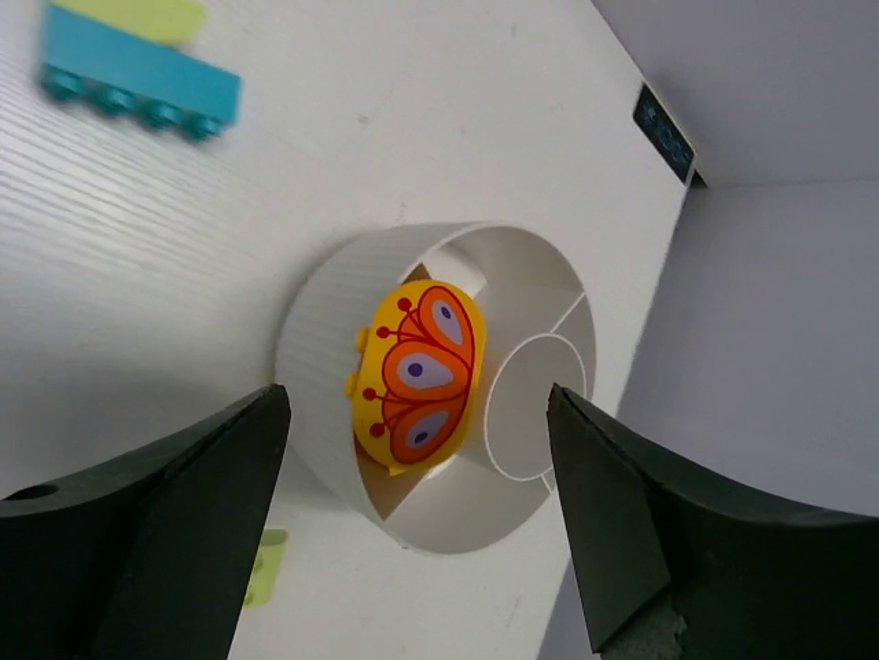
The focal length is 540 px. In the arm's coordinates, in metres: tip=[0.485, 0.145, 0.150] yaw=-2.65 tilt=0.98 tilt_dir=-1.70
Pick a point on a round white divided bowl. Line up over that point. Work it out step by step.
Round white divided bowl: at (459, 508)
Spot straight below the gripper: (232, 339)
Offset right in the image ≈ 0.084 m
Offset up in the image ≈ -0.083 m
Image right, in the arm's axes = (cos(yaw), sin(yaw)) = (cos(-2.65), sin(-2.65)) = (-0.882, -0.472)
Image up, in the arm's axes = (-sin(yaw), cos(yaw)) = (0.472, -0.882)
Move = offset right × image right + offset up × image up = 0.084 × (-0.882, -0.472) + (-0.083) × (0.472, -0.882) = (-0.113, 0.034) m
New position = tip + move = (0.485, 0.145) + (-0.113, 0.034) = (0.372, 0.179) m
Length of the move = √((-0.113)² + 0.034²) = 0.118 m
Lined up before moving (within 0.02 m)? 0.118 ≥ 0.02, so no
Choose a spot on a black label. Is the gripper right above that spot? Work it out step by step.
Black label: at (651, 117)
Spot straight below the gripper: (232, 339)
Offset right in the image ≈ 0.352 m
Offset up in the image ≈ 0.160 m
Image right, in the arm's axes = (cos(yaw), sin(yaw)) = (cos(-2.65), sin(-2.65)) = (-0.882, -0.472)
Image up, in the arm's axes = (-sin(yaw), cos(yaw)) = (0.472, -0.882)
Move = offset right × image right + offset up × image up = 0.352 × (-0.882, -0.472) + 0.160 × (0.472, -0.882) = (-0.235, -0.307) m
New position = tip + move = (0.485, 0.145) + (-0.235, -0.307) = (0.250, -0.162) m
Length of the move = √((-0.235)² + (-0.307)²) = 0.387 m
Lined up (within 0.02 m)? 0.387 ≥ 0.02, so no
